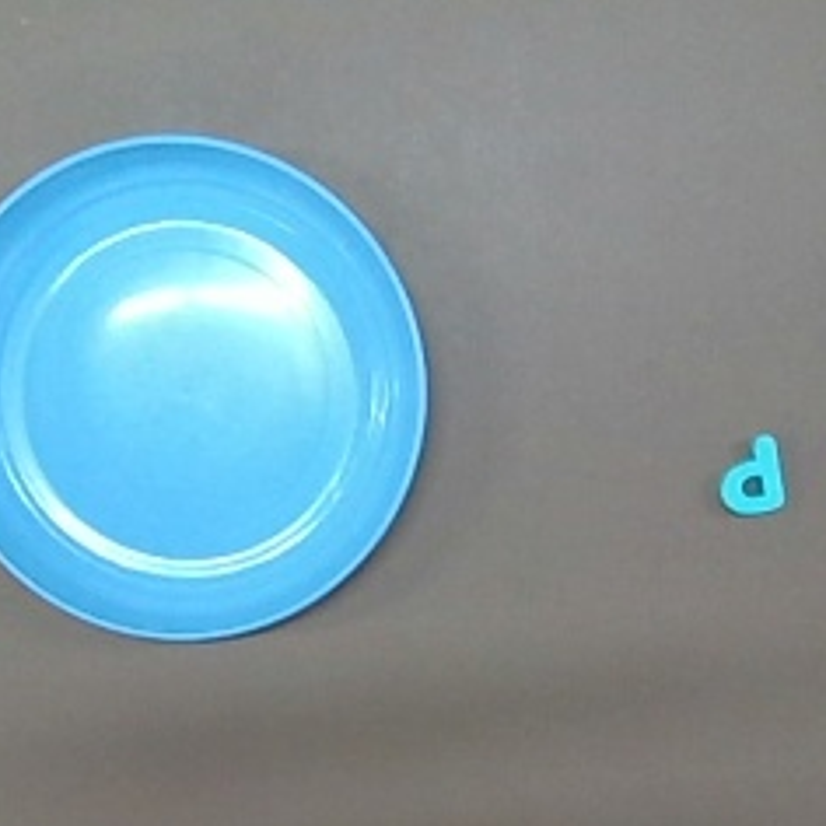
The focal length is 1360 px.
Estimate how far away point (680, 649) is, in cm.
57.8
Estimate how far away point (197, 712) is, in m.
0.580
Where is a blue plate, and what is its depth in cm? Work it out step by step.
Pixel: (176, 386)
Endpoints: (178, 138), (178, 642)
Span in the image = 642 - 138 = 504 px
Real span ≈ 19.9 cm
Depth = focal length · real span / span in the image = 1360 · 19.9 / 504 = 53.7 cm
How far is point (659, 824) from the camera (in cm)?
59.0
